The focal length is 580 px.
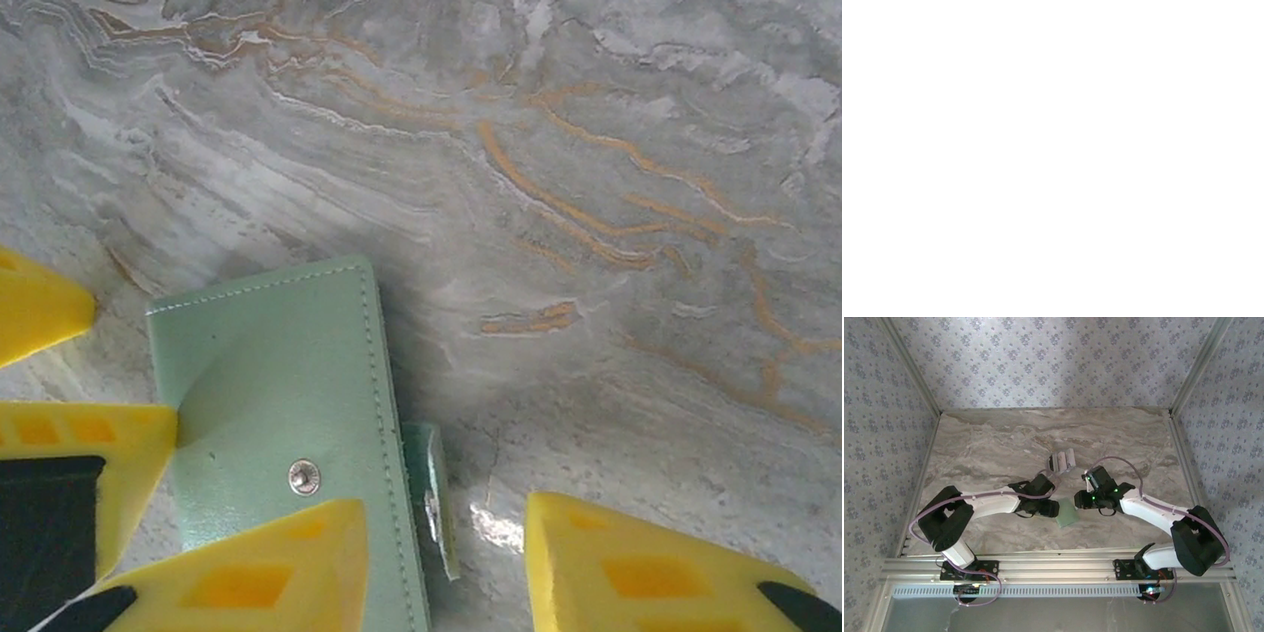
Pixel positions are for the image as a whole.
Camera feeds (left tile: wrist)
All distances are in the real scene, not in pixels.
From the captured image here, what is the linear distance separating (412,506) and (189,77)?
144mm

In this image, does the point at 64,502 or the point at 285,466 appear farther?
the point at 285,466

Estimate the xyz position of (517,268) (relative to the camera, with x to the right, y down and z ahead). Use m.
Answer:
(0.023, -0.012, 0.141)

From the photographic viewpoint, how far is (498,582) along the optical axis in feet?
0.483

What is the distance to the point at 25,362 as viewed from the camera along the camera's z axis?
220mm

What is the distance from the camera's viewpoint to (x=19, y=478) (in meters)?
0.115

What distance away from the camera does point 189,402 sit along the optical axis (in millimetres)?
159

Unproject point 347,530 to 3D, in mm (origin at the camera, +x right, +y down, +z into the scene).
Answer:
(-10, 29, 81)

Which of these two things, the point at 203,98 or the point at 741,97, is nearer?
the point at 741,97

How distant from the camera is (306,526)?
81mm

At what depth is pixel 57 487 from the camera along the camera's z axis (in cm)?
12.1

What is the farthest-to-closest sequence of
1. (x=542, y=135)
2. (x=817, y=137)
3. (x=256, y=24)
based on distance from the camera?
(x=256, y=24) → (x=542, y=135) → (x=817, y=137)

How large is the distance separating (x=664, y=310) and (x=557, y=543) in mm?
71

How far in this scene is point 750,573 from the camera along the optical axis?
0.065 meters

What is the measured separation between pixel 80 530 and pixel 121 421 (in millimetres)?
26

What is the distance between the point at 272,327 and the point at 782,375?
0.116 meters

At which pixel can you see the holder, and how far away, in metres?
[266,377], 0.149 metres

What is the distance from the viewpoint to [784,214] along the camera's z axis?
11.6 centimetres
